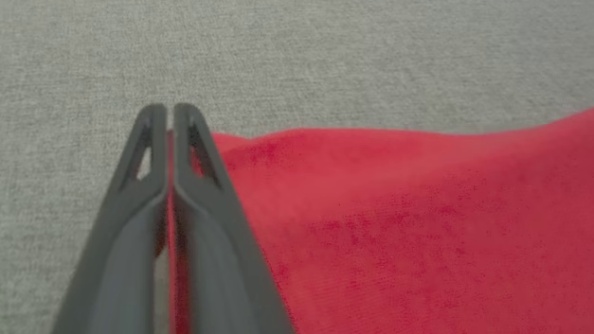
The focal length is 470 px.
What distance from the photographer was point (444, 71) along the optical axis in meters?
0.204

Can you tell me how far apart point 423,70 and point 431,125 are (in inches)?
1.31

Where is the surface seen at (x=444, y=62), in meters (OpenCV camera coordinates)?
(0.060, -0.044, 0.208)

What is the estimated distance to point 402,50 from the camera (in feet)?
0.693

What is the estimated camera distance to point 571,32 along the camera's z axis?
0.243 meters

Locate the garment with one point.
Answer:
(476,254)

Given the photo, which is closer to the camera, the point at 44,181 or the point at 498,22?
the point at 44,181

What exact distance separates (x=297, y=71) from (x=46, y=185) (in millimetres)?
105

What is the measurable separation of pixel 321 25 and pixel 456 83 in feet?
0.202

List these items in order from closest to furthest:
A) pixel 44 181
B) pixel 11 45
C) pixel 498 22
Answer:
pixel 44 181 < pixel 11 45 < pixel 498 22

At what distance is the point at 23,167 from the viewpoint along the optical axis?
0.441ft

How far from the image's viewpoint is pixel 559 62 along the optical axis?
0.221 meters

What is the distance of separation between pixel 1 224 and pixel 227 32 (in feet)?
0.405

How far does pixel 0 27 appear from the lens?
17.8 cm

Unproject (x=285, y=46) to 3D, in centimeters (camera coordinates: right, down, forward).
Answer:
(-0.4, -5.1, 19.9)

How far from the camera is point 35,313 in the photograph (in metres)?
0.111

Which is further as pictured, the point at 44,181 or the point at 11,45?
the point at 11,45

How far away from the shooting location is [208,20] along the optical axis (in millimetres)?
206
